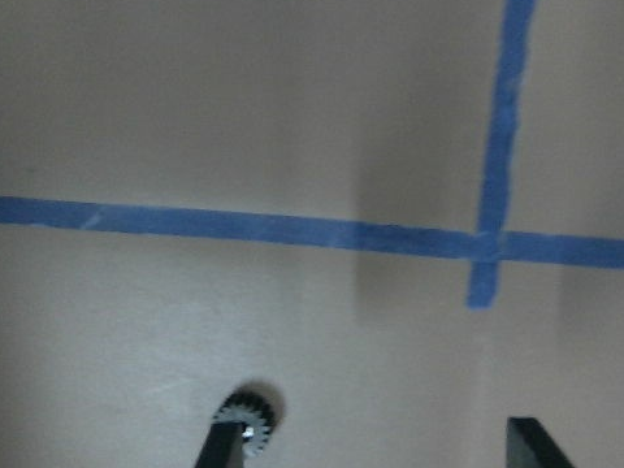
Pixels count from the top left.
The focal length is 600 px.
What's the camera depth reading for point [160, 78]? 20.9 cm
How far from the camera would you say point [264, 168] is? 20.9 cm
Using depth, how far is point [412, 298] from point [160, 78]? 11.5 cm
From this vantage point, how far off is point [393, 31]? 19.6 cm
